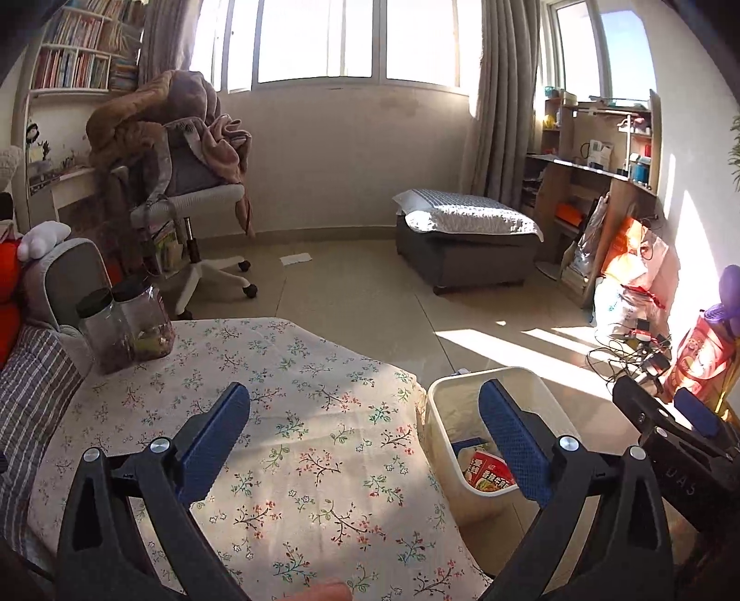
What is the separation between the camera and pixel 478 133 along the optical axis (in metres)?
1.369

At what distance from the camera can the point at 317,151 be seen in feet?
5.162

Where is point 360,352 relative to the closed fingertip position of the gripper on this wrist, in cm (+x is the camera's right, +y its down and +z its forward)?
(-1.4, 11.3, 79.0)

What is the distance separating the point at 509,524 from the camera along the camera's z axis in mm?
411

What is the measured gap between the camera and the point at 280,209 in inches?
68.94

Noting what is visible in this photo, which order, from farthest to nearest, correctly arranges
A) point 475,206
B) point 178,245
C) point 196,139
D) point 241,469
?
1. point 178,245
2. point 475,206
3. point 196,139
4. point 241,469

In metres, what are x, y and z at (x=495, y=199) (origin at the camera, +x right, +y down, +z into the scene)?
(0.834, -0.686, 1.594)

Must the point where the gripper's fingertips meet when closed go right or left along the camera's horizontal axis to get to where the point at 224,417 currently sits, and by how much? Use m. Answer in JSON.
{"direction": "left", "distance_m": 0.049}

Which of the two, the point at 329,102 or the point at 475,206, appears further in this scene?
the point at 329,102

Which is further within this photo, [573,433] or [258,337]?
[258,337]

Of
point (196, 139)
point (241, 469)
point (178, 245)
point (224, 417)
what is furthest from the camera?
point (178, 245)

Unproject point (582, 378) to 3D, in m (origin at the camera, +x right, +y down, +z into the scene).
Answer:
(0.762, 0.251, 0.758)

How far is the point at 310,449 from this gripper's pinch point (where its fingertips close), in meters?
0.261

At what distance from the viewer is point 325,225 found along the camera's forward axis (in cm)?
184.4

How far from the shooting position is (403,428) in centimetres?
35.7

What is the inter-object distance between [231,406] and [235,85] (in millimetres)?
1996

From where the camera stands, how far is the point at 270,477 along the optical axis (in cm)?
29.3

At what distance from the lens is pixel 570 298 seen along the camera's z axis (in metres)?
1.233

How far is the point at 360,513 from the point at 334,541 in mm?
46

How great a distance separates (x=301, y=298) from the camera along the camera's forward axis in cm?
120.8

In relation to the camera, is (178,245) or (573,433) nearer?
(573,433)

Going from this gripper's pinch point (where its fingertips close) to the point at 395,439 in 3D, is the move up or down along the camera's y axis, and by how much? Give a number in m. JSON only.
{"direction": "down", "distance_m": 0.139}

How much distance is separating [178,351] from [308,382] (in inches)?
11.67

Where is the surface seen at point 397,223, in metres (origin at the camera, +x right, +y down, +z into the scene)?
(0.187, -0.468, 1.558)

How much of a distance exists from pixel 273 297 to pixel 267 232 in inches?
30.97

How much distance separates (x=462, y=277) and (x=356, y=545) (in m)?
1.155

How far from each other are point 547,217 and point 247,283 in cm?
179.2
